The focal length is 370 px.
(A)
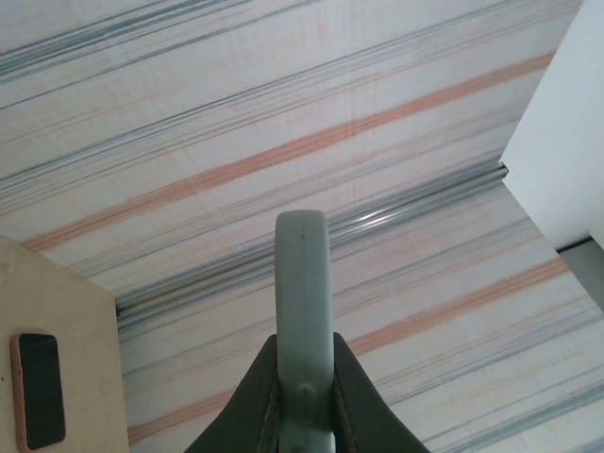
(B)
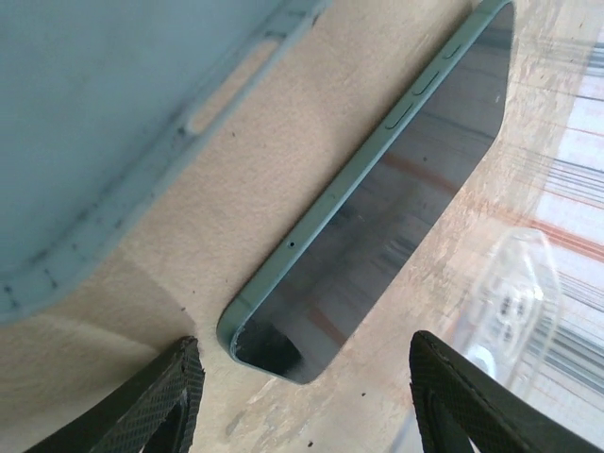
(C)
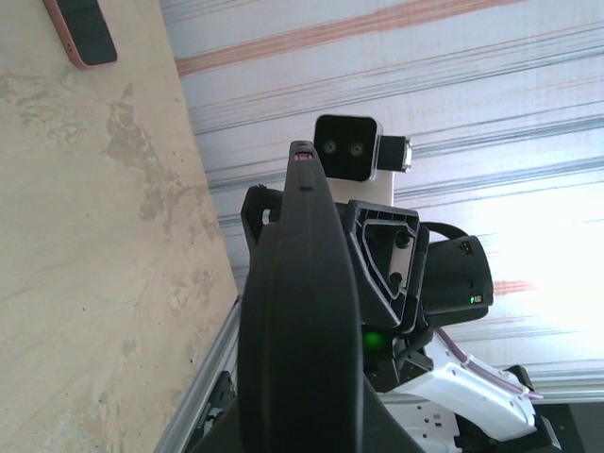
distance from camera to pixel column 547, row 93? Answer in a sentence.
The camera's distance to pixel column 547, row 93 comes out to 0.608 m.
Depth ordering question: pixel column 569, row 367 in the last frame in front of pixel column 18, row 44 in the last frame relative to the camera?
No
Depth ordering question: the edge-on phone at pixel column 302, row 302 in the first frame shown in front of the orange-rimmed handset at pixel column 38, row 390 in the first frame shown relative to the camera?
Yes
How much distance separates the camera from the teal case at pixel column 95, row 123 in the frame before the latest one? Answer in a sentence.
The camera is separated from the teal case at pixel column 95, row 123 in the frame before the latest one by 0.053 m.
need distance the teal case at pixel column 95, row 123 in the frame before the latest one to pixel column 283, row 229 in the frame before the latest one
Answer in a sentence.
The straight-line distance between the teal case at pixel column 95, row 123 in the frame before the latest one and pixel column 283, row 229 in the frame before the latest one is 0.059 m.
